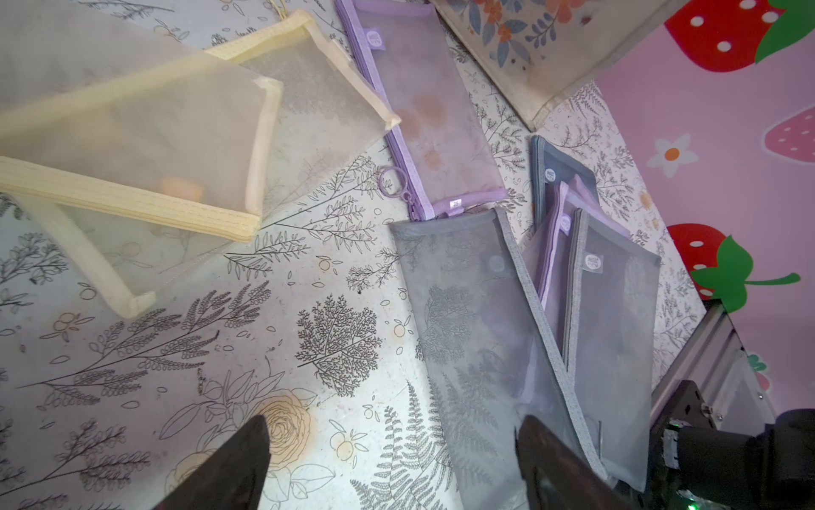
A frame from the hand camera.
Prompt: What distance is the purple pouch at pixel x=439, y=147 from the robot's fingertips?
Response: 24.1cm

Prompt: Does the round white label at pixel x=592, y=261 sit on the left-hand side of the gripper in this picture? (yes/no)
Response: no

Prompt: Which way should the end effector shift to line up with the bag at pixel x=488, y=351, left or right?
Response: right

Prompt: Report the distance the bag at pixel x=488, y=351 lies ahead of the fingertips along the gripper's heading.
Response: 12.2cm

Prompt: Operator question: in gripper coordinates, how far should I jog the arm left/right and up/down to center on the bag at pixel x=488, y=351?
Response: right: 7.7cm / down: 8.3cm

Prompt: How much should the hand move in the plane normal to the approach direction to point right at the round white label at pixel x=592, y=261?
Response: right: 22.4cm / down: 5.6cm

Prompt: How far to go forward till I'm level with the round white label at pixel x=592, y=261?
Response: 23.0cm

